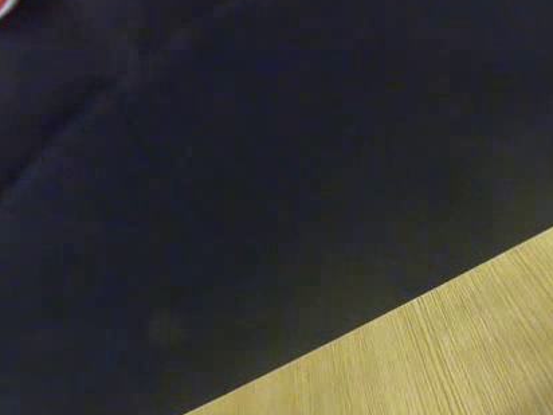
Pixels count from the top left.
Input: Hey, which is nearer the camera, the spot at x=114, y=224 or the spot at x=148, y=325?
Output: spot at x=114, y=224
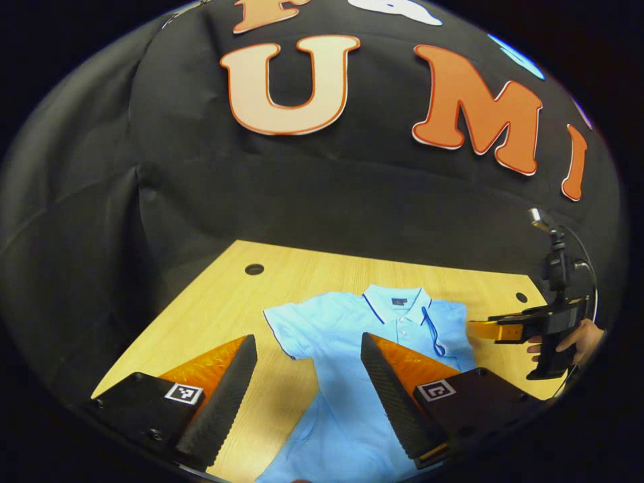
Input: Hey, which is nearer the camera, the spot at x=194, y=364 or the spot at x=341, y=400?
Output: spot at x=194, y=364
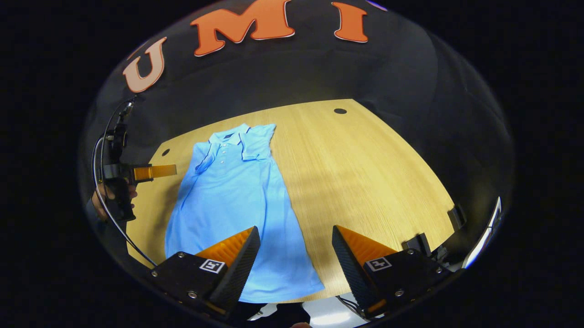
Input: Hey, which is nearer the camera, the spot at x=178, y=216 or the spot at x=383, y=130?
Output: spot at x=178, y=216
